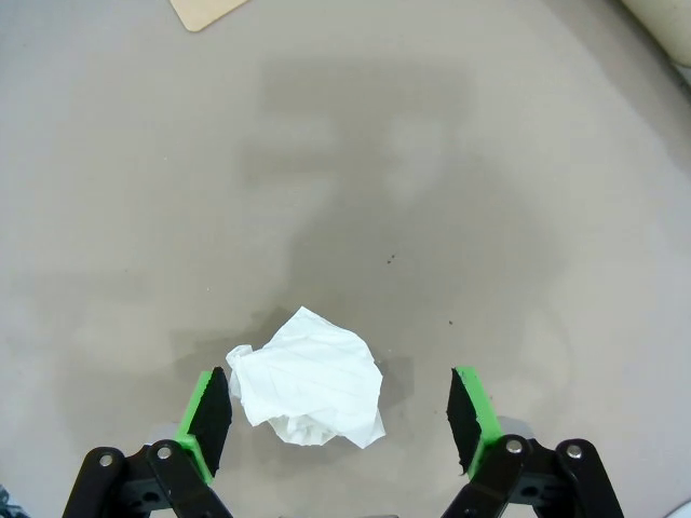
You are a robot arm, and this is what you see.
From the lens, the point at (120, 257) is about 15.0 cm away.
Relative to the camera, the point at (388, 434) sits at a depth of 17.1 cm.
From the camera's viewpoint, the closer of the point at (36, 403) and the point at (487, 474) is the point at (487, 474).
